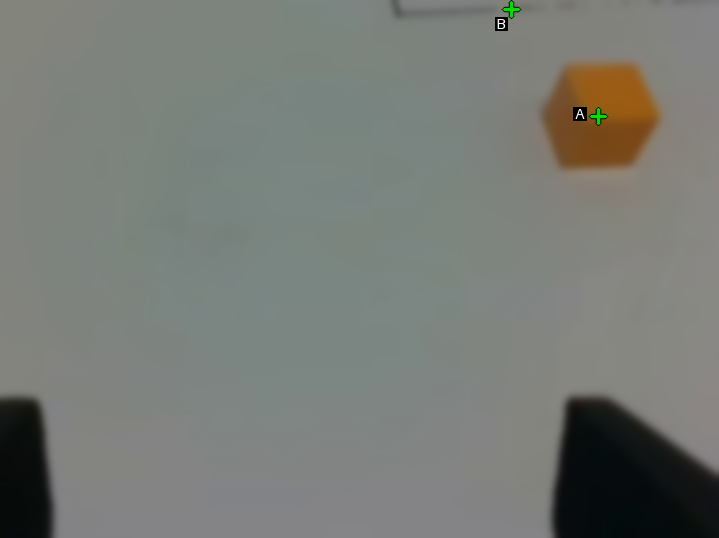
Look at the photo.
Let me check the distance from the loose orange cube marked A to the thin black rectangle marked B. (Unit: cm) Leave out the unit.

13.4

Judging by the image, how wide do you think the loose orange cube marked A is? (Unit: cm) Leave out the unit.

6.3

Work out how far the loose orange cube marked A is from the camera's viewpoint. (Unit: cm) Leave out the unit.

45.6

